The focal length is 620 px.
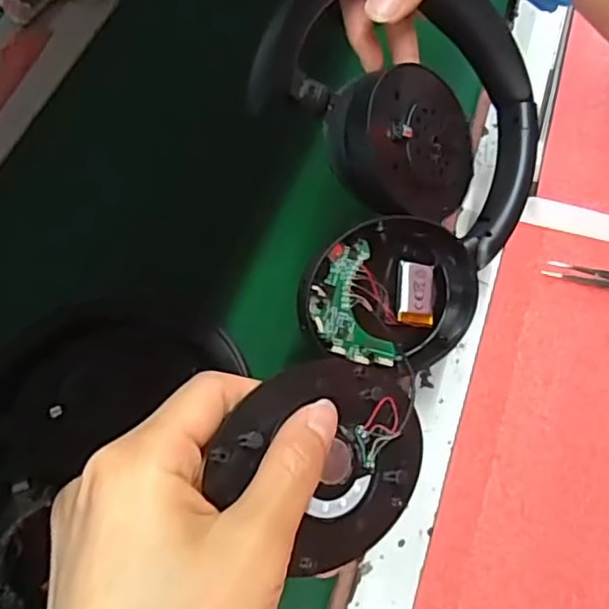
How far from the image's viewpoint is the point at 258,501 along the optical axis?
0.613 feet

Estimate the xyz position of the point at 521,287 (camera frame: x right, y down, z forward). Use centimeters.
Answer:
(13.4, -1.0, 36.4)

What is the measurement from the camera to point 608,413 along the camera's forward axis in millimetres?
325

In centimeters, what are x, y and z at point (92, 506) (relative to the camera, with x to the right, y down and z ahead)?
(-5.4, 5.3, 17.8)

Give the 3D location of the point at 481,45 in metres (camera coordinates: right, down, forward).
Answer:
(0.094, -0.138, 0.312)

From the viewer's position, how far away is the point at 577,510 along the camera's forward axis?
0.308 m

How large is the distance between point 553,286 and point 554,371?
2.14 inches

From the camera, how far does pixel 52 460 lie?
344 mm

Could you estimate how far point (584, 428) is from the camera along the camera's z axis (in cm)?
32.4

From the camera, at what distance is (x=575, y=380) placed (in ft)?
1.102

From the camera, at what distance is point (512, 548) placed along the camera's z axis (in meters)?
0.308

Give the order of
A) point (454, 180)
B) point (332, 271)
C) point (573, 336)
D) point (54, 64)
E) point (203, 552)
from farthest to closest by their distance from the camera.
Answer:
1. point (54, 64)
2. point (573, 336)
3. point (454, 180)
4. point (332, 271)
5. point (203, 552)

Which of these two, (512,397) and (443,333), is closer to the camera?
(443,333)

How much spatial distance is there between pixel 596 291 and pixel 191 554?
11.17 inches

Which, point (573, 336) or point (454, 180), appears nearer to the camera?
point (454, 180)

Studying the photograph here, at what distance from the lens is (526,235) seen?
1.234 ft

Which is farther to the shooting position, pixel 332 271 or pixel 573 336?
pixel 573 336

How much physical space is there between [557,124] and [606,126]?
34 millimetres

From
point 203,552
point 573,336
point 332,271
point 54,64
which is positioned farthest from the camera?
point 54,64

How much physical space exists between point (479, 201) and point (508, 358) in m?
0.112

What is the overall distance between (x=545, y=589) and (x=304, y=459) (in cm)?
17.9

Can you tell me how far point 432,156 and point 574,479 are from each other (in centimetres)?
18.5

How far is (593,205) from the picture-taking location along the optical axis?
37.6 centimetres
